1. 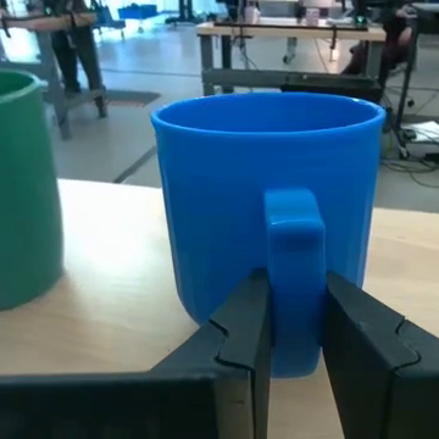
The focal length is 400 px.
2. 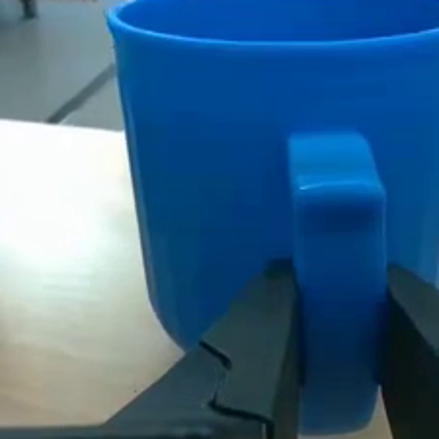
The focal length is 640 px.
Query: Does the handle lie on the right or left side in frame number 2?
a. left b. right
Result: b
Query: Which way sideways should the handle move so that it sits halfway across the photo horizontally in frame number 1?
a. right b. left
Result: b
